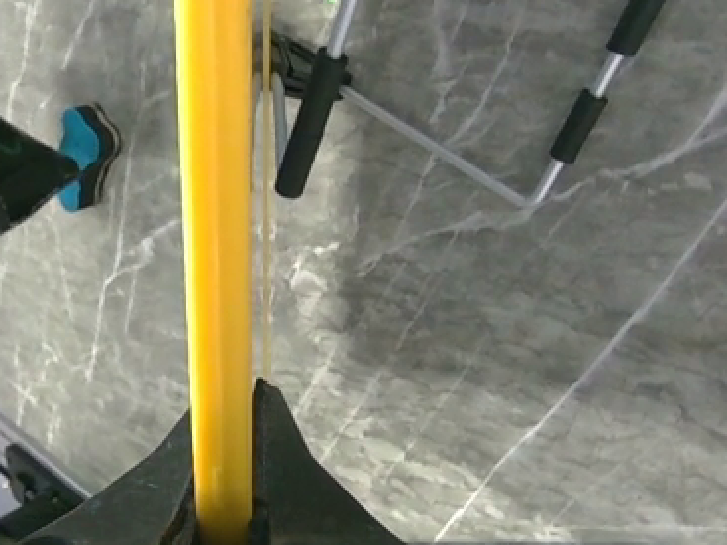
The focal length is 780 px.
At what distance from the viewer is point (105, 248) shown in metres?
0.532

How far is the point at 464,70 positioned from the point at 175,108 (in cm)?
18.8

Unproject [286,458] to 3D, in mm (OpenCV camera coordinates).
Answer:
(-10, 25, 102)

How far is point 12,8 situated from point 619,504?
47.9cm

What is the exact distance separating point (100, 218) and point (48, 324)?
0.478 ft

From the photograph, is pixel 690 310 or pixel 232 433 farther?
pixel 690 310

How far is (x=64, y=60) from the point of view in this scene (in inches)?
19.51

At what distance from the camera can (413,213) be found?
1.196ft

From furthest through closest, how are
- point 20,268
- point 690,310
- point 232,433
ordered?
point 20,268 → point 690,310 → point 232,433

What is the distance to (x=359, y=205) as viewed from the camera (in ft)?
1.253

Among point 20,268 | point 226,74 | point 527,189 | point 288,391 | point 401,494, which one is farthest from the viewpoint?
point 20,268

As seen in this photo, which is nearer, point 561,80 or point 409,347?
point 561,80

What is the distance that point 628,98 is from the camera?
293mm

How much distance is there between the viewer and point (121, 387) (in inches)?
22.63

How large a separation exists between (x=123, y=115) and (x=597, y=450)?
0.330m

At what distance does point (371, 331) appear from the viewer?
402 mm

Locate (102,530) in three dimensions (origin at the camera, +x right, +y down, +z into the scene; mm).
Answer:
(-26, 26, 76)

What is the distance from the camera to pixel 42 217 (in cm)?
57.3

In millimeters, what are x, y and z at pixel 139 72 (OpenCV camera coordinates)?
(-132, -118, 452)

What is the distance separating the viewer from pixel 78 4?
469 millimetres

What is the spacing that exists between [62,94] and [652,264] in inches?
15.26

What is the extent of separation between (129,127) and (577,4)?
28.6 centimetres

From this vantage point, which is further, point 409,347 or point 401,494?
point 401,494
